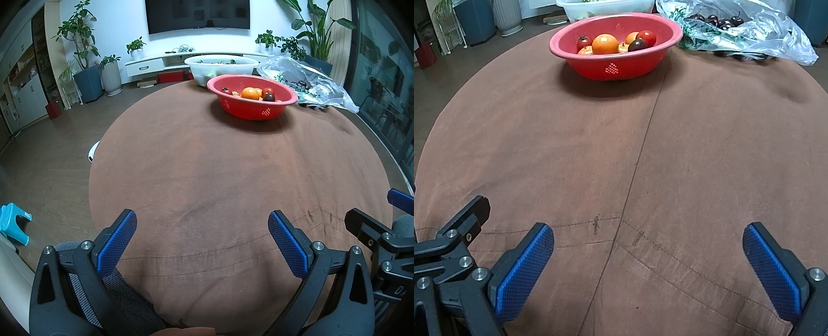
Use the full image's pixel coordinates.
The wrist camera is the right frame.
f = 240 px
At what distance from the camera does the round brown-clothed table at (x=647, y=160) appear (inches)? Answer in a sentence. In camera coordinates, the round brown-clothed table at (x=647, y=160) has a depth of 8.9 in.
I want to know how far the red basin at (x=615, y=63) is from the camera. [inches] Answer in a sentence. Measured from the camera, the red basin at (x=615, y=63) is 10.5 in away.
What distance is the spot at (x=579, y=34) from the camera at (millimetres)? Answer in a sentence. In this image, the depth of the spot at (x=579, y=34) is roughly 355 mm.
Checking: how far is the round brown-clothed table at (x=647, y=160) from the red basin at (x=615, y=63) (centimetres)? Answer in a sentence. A string stretched from the round brown-clothed table at (x=647, y=160) to the red basin at (x=615, y=63) would measure 13.1 cm.
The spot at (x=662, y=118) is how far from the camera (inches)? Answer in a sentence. The camera sees the spot at (x=662, y=118) at a depth of 10.3 in.
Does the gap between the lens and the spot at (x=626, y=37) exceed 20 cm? yes
